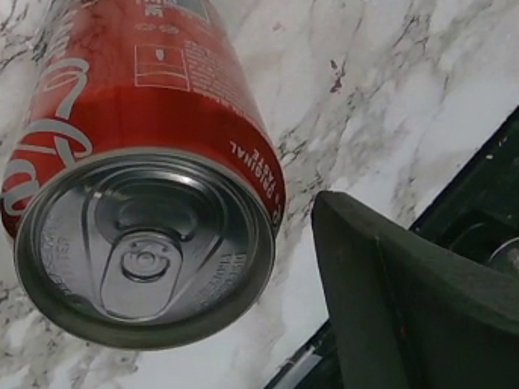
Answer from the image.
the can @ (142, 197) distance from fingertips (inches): 1.3
